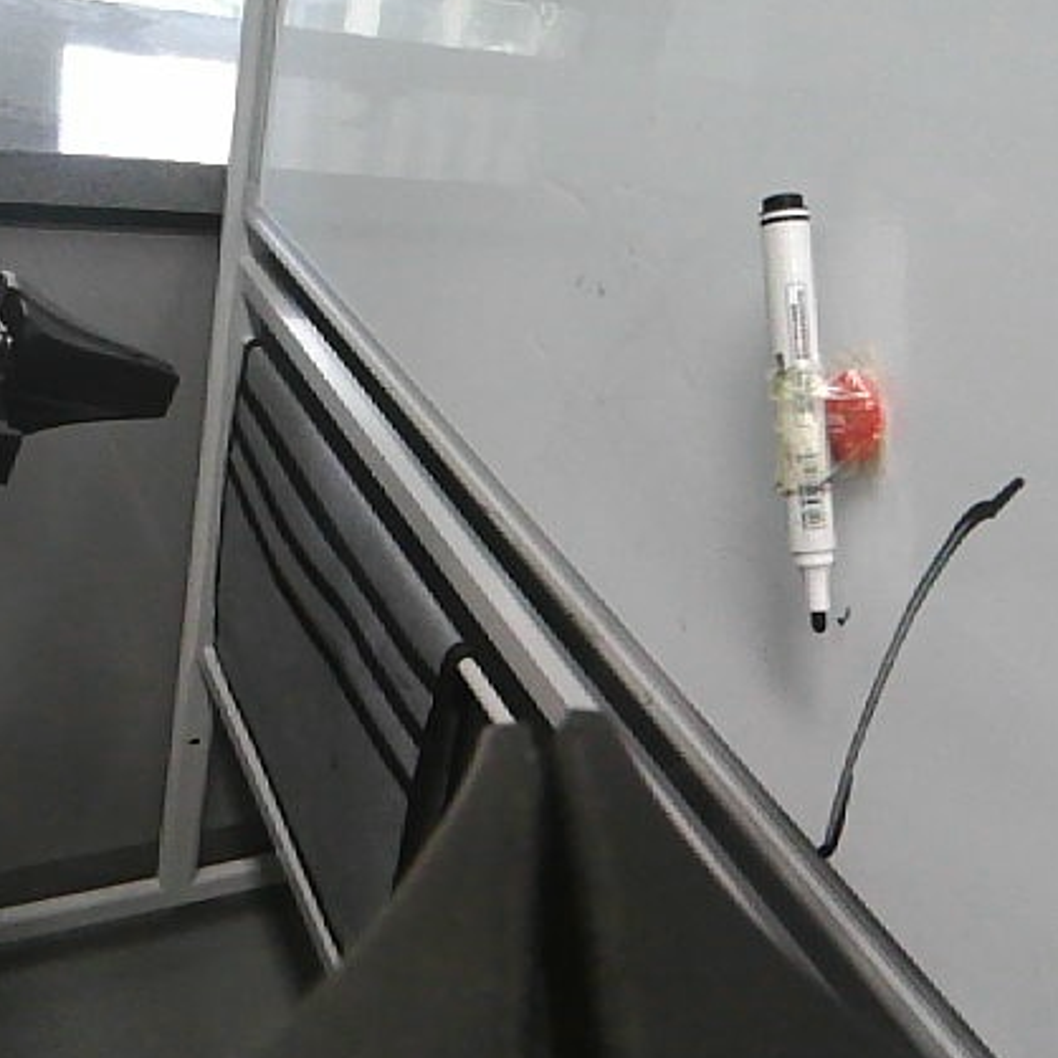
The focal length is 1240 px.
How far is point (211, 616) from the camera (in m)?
1.146
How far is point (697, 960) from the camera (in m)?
0.074
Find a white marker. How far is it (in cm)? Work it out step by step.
Pixel: (788, 246)
Endpoints: (784, 196), (816, 630)
Size in pixels = √((816 - 784)² + (630 - 196)²) = 435 px
Actual size ≈ 13.8 cm
Depth = focal length × actual size / size in pixels = 1240 × 13.8 / 435 = 39.3 cm
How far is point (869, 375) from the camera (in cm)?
39.2
